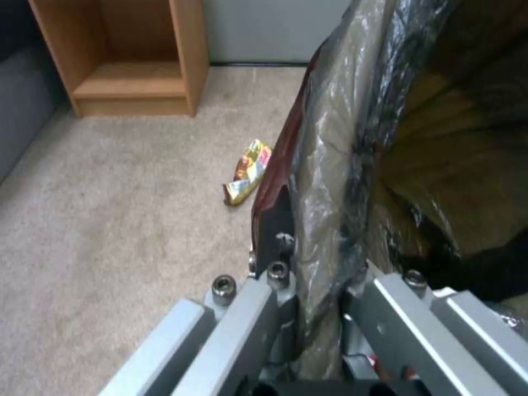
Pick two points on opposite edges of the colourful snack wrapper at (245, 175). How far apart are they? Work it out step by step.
True size ≈ 18.0 cm
Edges: (228, 204), (265, 145)
Apparent size = √((265 − 228)² + (204 − 145)²) = 70 px
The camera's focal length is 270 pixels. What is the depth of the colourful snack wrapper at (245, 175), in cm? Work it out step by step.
Depth = focal length × true size ÷ apparent size = 270 × 18.0 ÷ 70 = 69.4 cm
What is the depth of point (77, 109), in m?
0.877
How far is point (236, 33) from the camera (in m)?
1.050
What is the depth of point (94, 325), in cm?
48.4
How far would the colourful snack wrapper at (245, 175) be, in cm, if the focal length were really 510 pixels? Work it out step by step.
Depth = focal length × true size ÷ apparent size = 510 × 18.0 ÷ 70 = 131.1 cm
